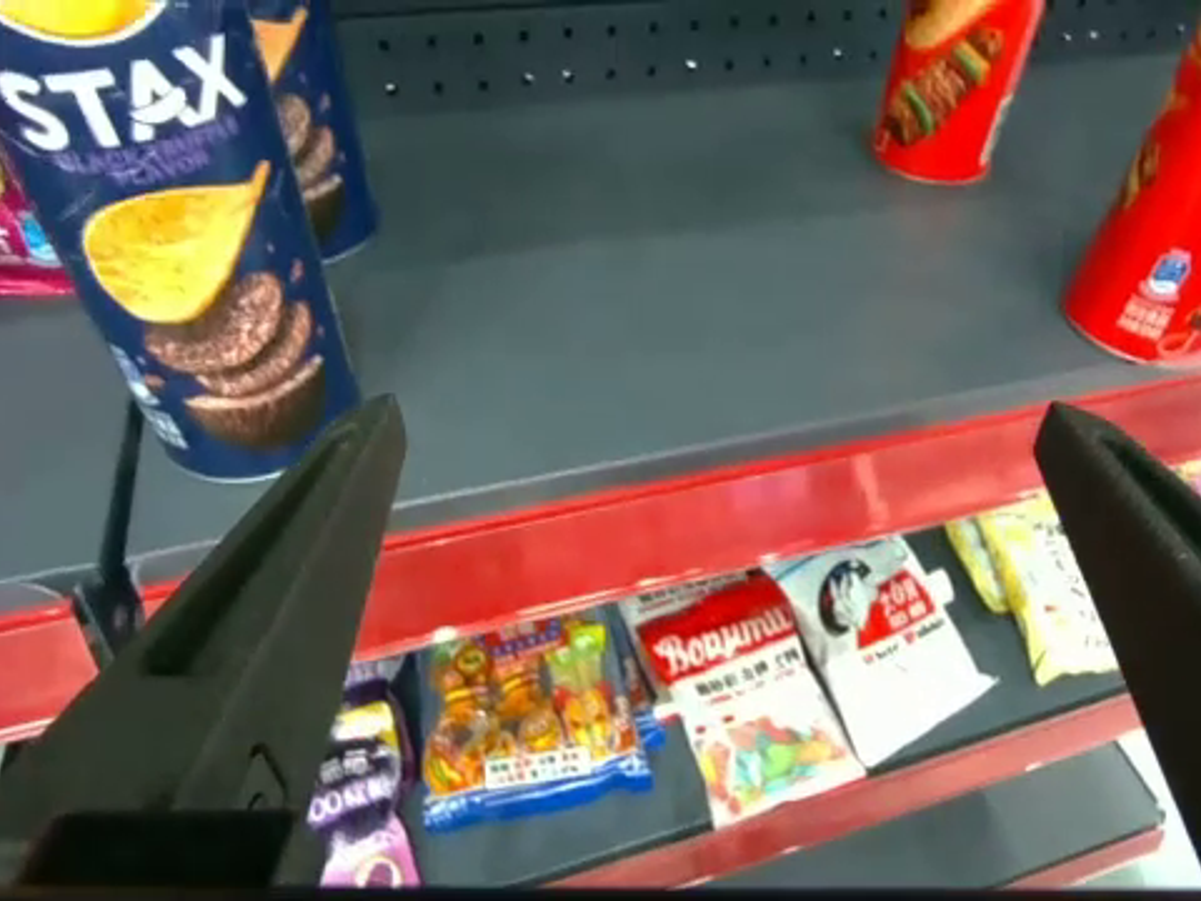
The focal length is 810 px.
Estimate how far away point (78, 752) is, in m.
0.07
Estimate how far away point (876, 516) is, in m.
0.30
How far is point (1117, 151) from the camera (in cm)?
46.3
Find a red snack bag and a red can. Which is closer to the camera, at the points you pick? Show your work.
Red snack bag: at (724, 649), depth ≈ 64.4 cm
Red can: at (969, 36), depth ≈ 38.1 cm
Comparison: 38.1 < 64.4
Closer: red can
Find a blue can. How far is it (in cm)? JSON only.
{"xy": [306, 121], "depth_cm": 30.4}
